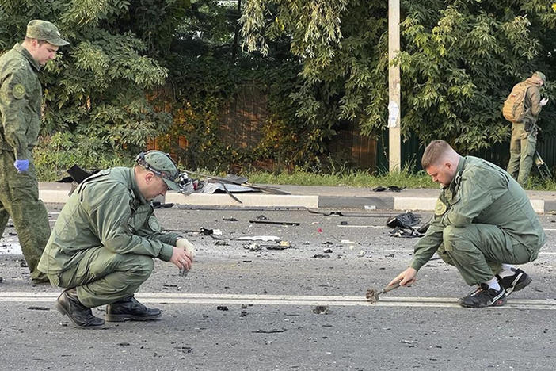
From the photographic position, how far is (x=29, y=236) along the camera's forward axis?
10.7 m

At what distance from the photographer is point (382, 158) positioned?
32.8 meters

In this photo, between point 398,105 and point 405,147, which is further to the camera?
point 405,147

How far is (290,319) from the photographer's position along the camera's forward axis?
9349 millimetres

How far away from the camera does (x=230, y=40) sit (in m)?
35.8

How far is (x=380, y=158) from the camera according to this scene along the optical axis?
3300cm

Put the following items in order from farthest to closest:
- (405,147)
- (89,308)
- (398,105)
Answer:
(405,147) > (398,105) > (89,308)

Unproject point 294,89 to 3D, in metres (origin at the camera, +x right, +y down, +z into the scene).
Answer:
(0.37, -2.22, 33.15)

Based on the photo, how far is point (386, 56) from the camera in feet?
89.9

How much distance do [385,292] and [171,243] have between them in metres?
1.75

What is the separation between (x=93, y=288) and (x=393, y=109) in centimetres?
1737

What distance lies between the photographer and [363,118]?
2966 centimetres

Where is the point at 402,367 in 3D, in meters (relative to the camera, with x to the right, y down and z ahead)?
(0.67, 0.98, 7.71)

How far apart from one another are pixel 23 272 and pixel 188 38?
77.2 ft

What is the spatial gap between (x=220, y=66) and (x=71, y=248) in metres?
25.7

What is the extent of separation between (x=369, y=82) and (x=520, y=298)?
17611mm

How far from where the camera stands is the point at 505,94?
28.7m

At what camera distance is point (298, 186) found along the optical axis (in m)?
23.9

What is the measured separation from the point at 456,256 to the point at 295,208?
10772mm

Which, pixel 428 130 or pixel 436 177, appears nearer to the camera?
pixel 436 177

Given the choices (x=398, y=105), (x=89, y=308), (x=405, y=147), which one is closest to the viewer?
(x=89, y=308)

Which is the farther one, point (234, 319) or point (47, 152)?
point (47, 152)

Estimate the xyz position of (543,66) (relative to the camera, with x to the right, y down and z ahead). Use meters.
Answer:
(5.43, -2.42, 29.35)
